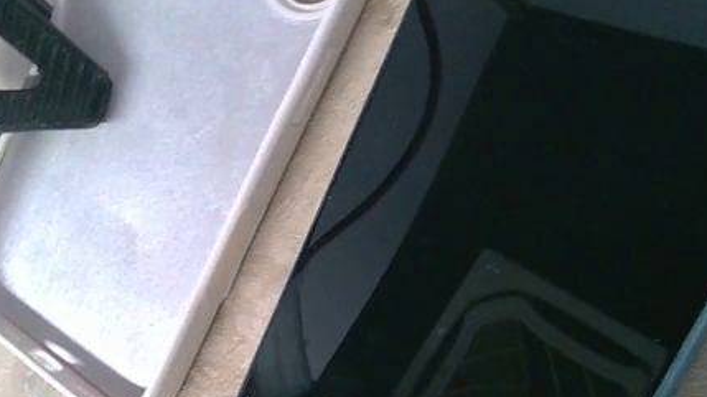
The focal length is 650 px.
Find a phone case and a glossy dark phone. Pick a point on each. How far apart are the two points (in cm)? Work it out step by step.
Phone case: pixel (107, 234), depth ≈ 17.3 cm
Glossy dark phone: pixel (592, 119), depth ≈ 9.9 cm
Offset across the image ≈ 9.8 cm
Depth offset = 17.3 - 9.9 = 7.4 cm
Distance = √(offset across the image² + depth offset²) = √(9.8² + 7.4²) = 12.3 cm
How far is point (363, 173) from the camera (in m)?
0.126
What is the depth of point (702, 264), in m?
0.088
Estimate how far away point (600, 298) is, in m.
0.096
